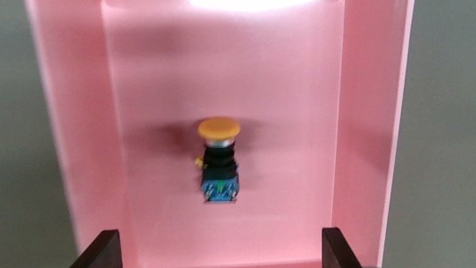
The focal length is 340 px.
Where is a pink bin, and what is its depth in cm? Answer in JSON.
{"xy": [292, 51], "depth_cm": 32.5}
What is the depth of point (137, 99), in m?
0.328
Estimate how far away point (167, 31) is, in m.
0.311
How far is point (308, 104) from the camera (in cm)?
34.2
